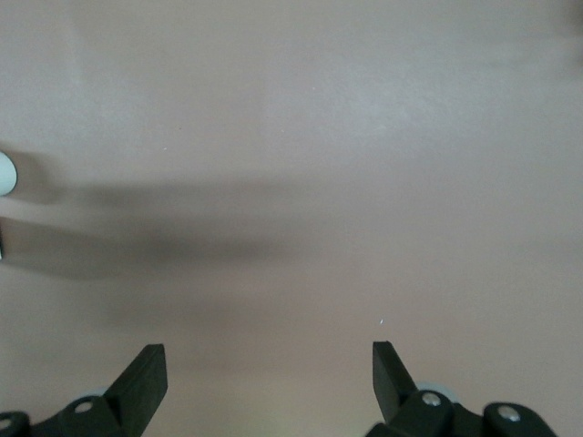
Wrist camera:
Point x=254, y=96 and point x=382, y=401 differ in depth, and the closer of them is point x=382, y=401.
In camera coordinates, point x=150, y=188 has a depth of 55 cm.
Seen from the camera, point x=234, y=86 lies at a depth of 51 cm.
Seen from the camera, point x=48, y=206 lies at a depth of 57 cm.
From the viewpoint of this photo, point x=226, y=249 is 57 cm away.
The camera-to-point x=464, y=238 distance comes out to 53 cm.
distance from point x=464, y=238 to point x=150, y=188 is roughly 49 cm
